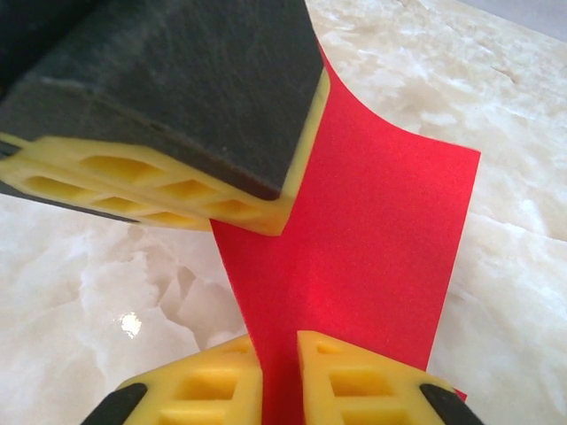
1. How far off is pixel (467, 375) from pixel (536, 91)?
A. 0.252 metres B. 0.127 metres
A
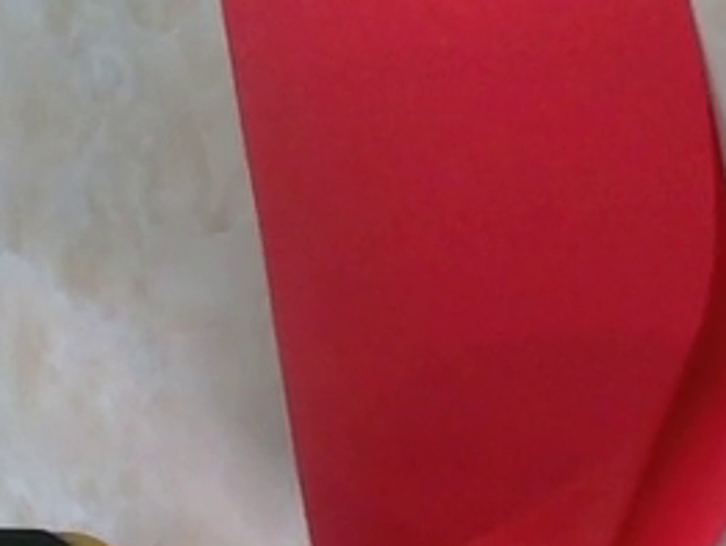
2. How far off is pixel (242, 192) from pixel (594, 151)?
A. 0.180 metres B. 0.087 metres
B
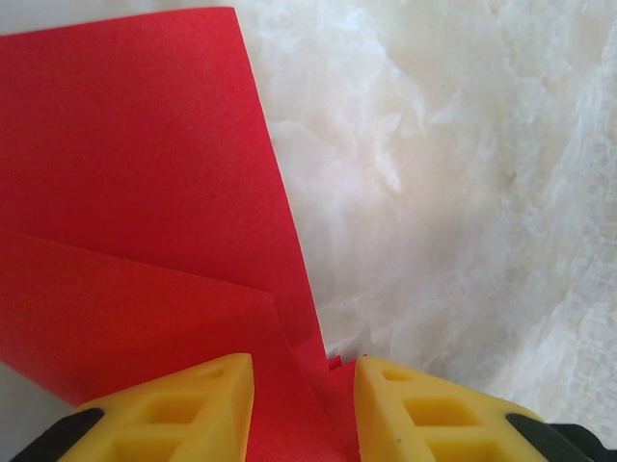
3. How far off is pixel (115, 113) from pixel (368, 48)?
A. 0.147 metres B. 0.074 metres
B
